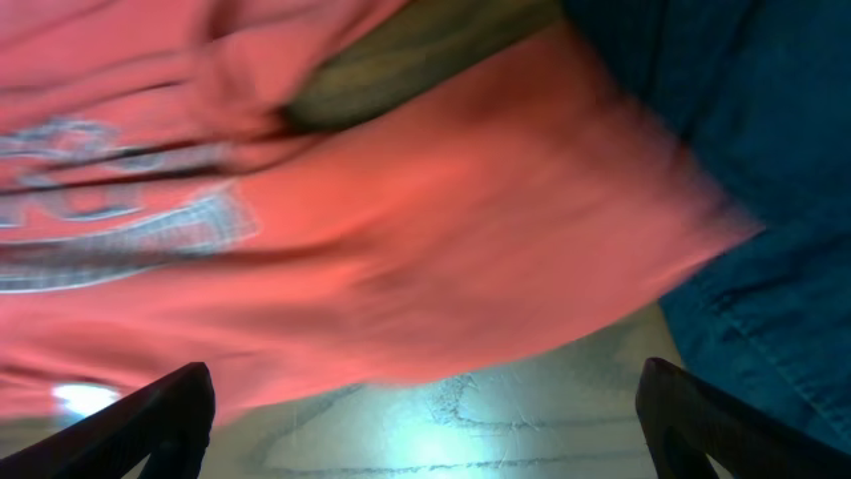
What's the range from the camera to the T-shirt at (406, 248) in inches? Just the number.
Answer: 10.8
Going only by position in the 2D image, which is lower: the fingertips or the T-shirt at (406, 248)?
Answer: the fingertips
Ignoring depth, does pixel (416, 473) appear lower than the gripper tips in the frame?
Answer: yes
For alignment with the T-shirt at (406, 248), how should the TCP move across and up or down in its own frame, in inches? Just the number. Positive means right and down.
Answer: -0.4, 1.9
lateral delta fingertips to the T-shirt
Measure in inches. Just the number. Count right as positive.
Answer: -0.4
